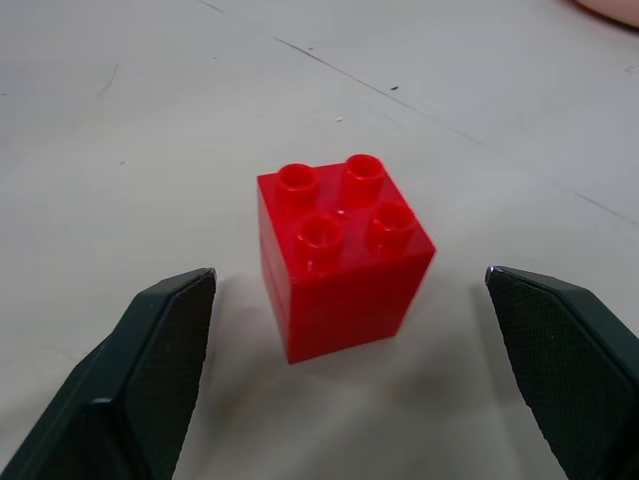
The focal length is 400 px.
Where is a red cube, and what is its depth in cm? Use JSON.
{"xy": [341, 251], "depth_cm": 7.7}
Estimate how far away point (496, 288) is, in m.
0.097
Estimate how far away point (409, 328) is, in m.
0.103
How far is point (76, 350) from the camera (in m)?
0.094
